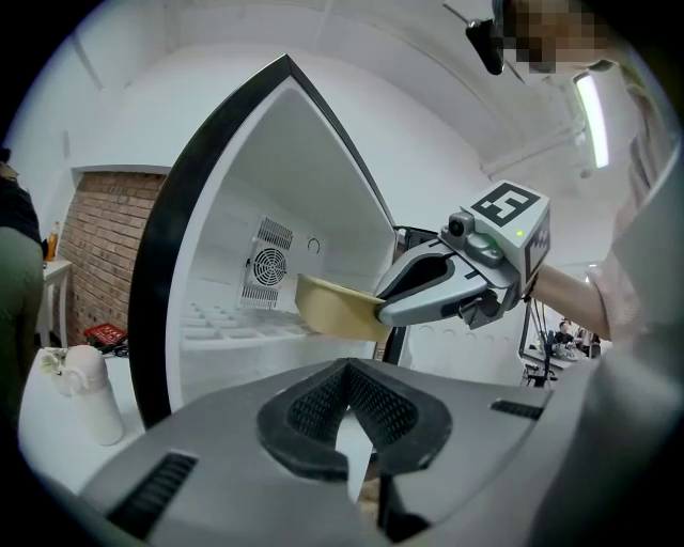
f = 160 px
I'd like the distance from the camera to the container at column 328, row 309. No need to be exact. Answer in a sentence. -> The z-distance from the camera to the container at column 328, row 309 is 14 cm.
Are the camera and the surface at column 371, row 338 separated by more than 32 cm? Answer yes or no. -> No.
what depth is the surface at column 369, row 126 at
No need to be exact. Answer in a sentence. -> Seen from the camera, the surface at column 369, row 126 lies at a depth of 79 cm.
Can you tell how far the surface at column 394, row 307 is from the camera? No need to be exact. Answer in a sentence. -> The surface at column 394, row 307 is at a depth of 14 cm.
